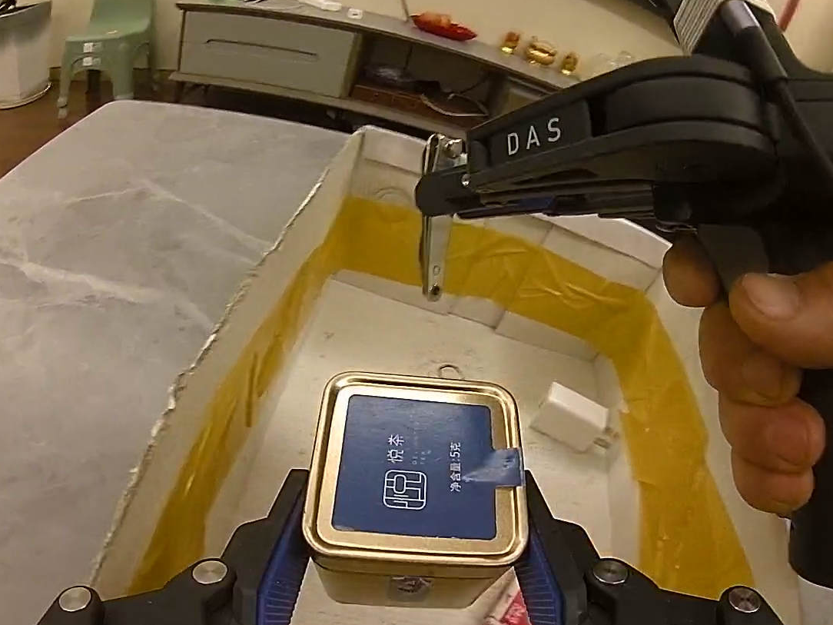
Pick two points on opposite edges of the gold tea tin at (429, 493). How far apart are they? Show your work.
Physical size ≈ 4.7 cm
Endpoints: (308, 484), (525, 501)
Size in the image = sqrt((525 - 308)^2 + (501 - 484)^2) = 218 px
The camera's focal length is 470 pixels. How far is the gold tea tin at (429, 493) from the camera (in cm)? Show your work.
Depth = focal length * physical size / size in the image = 470 * 4.7 / 218 = 10.1 cm
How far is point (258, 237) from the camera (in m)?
0.358
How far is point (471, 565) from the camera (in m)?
0.089
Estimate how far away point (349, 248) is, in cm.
32.0
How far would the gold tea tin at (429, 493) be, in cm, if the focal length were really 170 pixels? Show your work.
Depth = focal length * physical size / size in the image = 170 * 4.7 / 218 = 3.7 cm
